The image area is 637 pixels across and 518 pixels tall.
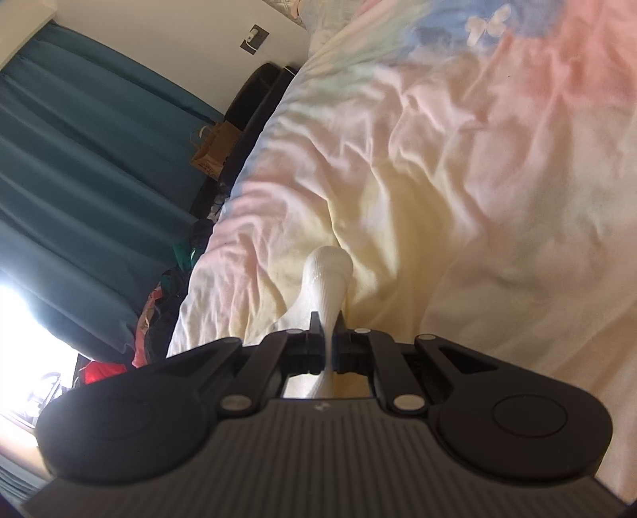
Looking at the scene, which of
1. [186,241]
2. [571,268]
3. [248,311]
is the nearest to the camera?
[571,268]

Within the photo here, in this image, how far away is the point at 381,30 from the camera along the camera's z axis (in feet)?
1.331

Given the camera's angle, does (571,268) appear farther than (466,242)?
No

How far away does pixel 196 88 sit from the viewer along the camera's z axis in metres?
1.476

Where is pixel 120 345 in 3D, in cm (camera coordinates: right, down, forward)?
(-100.8, 48.4, 115.4)

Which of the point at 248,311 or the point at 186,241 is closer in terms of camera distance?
the point at 248,311

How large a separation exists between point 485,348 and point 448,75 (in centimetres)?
23.8

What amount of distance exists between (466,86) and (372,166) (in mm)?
117

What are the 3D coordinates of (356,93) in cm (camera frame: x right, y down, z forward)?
(4.3, -21.2, 36.8)

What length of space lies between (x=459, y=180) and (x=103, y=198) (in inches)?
63.73

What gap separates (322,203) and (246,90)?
132.0 centimetres

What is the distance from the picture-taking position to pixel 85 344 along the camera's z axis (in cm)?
105.0

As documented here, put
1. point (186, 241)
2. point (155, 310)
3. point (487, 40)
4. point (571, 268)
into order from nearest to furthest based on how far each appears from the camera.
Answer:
point (571, 268)
point (487, 40)
point (155, 310)
point (186, 241)

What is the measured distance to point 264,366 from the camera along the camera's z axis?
0.238ft

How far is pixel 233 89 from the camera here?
1.441 metres

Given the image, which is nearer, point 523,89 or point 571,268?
point 571,268

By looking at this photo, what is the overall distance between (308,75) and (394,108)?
0.425 meters

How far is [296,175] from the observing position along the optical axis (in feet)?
1.263

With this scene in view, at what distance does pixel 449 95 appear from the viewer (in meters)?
0.215

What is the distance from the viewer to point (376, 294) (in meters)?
0.191

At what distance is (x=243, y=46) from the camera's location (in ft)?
3.742

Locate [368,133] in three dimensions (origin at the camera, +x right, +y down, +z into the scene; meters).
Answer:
(0.046, -0.121, 0.297)

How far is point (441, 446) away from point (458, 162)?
186 mm
